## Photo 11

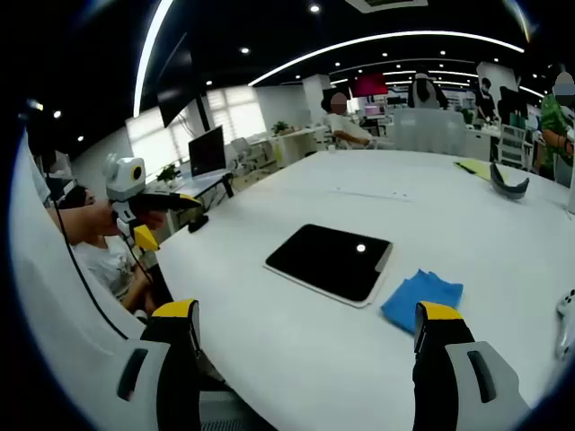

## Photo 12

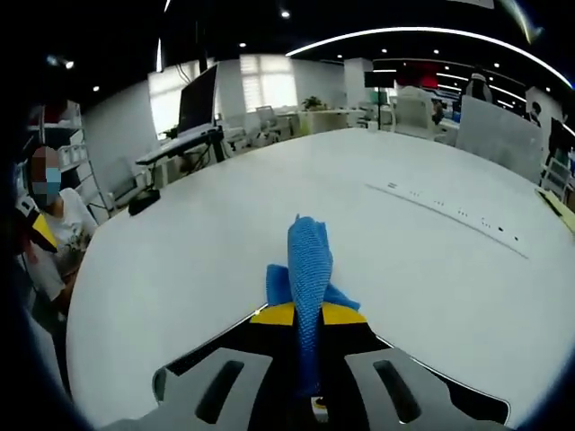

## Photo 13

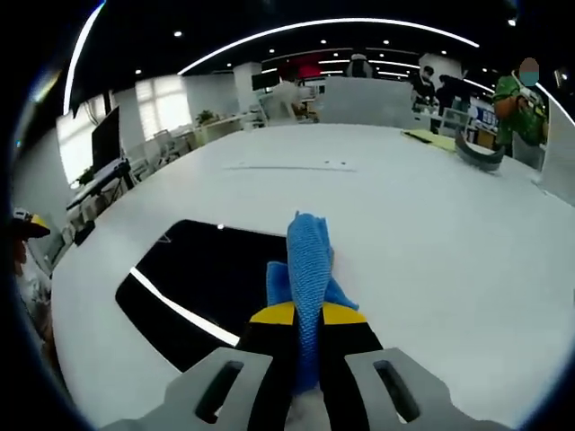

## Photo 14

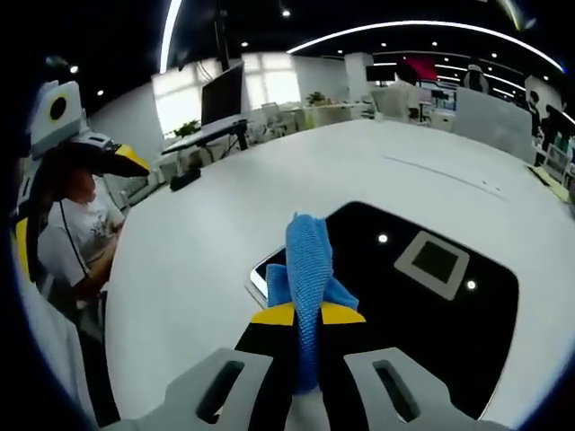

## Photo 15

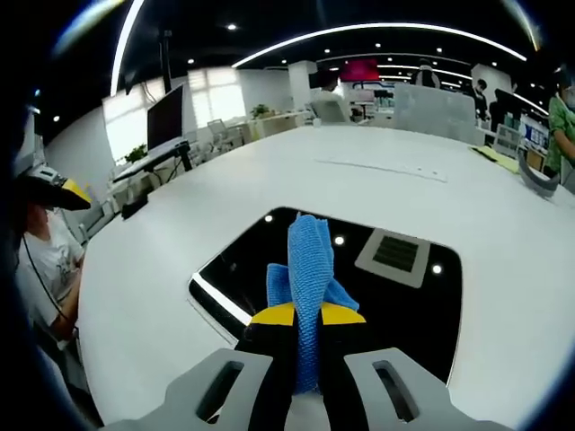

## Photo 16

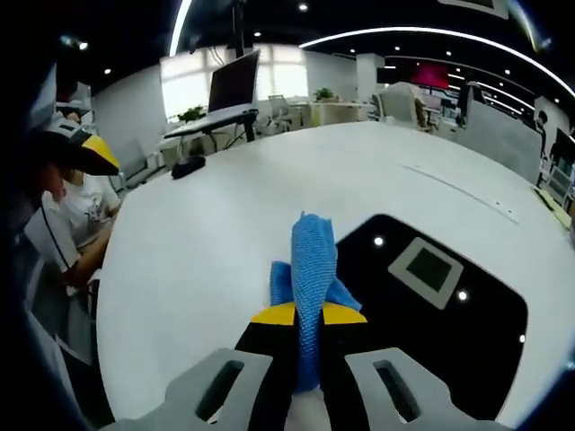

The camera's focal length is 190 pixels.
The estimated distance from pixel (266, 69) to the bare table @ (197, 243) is 5257 mm.
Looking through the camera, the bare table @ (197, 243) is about 202 mm away.
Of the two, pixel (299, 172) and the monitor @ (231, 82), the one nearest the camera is pixel (299, 172).
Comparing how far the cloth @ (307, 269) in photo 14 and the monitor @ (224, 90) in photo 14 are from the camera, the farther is the monitor.
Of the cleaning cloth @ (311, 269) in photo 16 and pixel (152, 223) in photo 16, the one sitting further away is pixel (152, 223) in photo 16.
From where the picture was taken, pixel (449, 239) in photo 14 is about 147 mm away.
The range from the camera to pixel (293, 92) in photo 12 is 4500 mm.
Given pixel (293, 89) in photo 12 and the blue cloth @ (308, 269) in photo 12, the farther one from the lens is pixel (293, 89) in photo 12.
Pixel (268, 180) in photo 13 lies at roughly 328 mm from the camera.
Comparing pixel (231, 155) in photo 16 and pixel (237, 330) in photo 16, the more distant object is pixel (231, 155) in photo 16.
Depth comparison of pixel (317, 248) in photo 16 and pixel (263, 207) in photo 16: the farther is pixel (263, 207) in photo 16.
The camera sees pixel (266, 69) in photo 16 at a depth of 3680 mm.
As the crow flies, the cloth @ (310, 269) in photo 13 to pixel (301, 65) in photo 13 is 3059 mm.
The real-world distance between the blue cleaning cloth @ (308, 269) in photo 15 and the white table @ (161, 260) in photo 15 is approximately 210 mm.
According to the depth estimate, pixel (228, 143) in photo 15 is 3754 mm from the camera.
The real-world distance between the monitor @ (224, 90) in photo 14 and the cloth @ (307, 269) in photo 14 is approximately 806 mm.
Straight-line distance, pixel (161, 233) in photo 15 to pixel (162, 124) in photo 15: 637 mm.
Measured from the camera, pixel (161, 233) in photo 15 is 262 mm away.
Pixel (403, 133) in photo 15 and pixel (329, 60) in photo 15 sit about 6205 mm from each other.
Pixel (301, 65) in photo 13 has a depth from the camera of 2104 mm.
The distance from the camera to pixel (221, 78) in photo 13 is 4649 mm.
